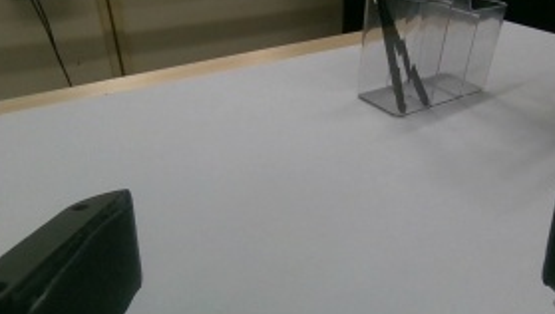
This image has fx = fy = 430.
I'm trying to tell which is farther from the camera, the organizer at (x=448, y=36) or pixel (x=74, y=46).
Pixel (x=74, y=46) is farther.

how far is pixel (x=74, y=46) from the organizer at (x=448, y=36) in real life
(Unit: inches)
I get 51.1in.

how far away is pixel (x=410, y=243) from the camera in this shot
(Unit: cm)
I'd estimate 24.3cm.

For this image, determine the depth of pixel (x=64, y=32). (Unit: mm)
1347mm, roughly.

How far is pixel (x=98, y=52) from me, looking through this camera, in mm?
Looks like 1428mm.

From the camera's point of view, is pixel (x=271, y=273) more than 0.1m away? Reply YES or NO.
YES.

